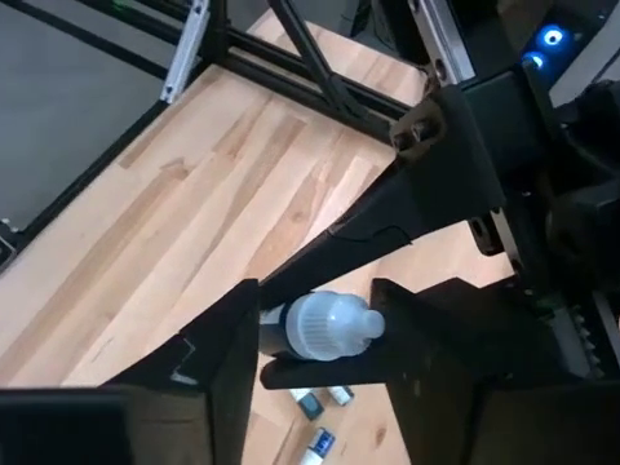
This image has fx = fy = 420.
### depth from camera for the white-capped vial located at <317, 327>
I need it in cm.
10.5 centimetres.

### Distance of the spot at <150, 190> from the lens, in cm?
53.1 centimetres.

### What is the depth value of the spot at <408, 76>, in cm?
71.3 centimetres.

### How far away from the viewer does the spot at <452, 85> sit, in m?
0.099 metres.

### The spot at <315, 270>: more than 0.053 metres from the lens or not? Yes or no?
Yes.

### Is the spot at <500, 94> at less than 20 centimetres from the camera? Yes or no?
Yes.

